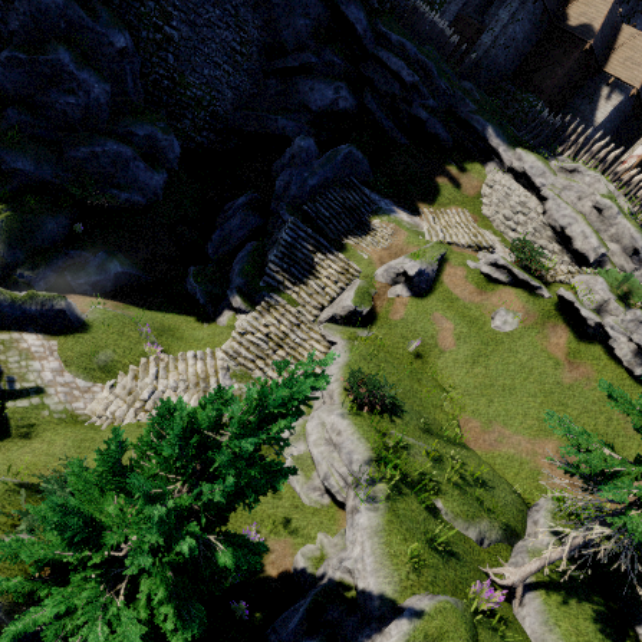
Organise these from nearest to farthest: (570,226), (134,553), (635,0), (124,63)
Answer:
1. (134,553)
2. (124,63)
3. (570,226)
4. (635,0)

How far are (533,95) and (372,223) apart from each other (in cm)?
1737

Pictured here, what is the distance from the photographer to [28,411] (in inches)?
494

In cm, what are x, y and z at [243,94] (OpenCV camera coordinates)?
(-440, -1241, 2720)

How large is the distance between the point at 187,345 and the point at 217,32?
16768 mm

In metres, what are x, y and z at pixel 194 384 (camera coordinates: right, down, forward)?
(-4.27, 2.19, 15.15)

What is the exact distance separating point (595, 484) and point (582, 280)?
498 inches

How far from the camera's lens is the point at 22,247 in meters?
18.4

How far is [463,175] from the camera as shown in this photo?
94.4 feet

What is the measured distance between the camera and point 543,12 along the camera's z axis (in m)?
31.7

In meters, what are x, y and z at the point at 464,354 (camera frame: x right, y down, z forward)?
(5.84, 1.47, 19.01)

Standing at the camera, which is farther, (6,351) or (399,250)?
(399,250)

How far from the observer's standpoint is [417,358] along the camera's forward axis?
18851mm

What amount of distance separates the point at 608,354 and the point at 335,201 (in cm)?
1409

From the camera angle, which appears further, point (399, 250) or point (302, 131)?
point (302, 131)

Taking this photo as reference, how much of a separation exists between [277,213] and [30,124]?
10774mm

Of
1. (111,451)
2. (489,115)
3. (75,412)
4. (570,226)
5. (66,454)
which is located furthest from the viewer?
(489,115)

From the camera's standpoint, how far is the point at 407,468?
36.4ft

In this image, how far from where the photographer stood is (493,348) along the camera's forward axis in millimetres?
19177

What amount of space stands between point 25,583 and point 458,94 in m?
30.9

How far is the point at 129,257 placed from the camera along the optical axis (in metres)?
22.1

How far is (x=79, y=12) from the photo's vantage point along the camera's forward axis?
1957 cm

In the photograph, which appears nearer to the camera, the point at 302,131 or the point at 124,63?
the point at 124,63
